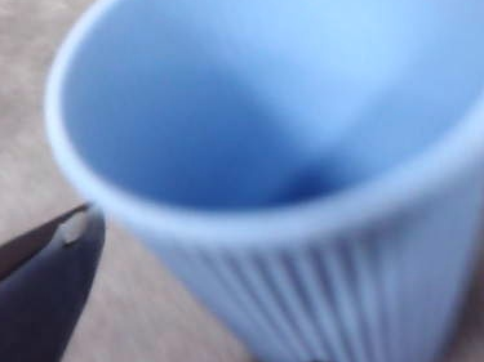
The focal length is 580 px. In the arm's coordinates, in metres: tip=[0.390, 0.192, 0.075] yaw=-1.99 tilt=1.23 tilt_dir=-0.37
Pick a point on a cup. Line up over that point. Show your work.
Cup: pixel (312, 184)
Going straight down, the gripper lands at: (330, 334)
Gap right in the image: about -0.001 m
Gap up in the image: about 0.020 m
Image right, in the arm's axes = (cos(yaw), sin(yaw)) = (cos(-1.99), sin(-1.99)) = (-0.407, -0.913)
Image up, in the arm's axes = (-sin(yaw), cos(yaw)) = (0.913, -0.407)
Move = gap right * image right + gap up * image up = -0.001 * (-0.407, -0.913) + 0.020 * (0.913, -0.407) = (0.019, -0.007) m
Goal = tip + move = (0.390, 0.192) + (0.019, -0.007) = (0.409, 0.185) m
Length of the move = sqrt(0.019^2 + (-0.007)^2) = 0.02025 m
Already lined up (within 0.02 m)? 0.02025 >= 0.02, so no
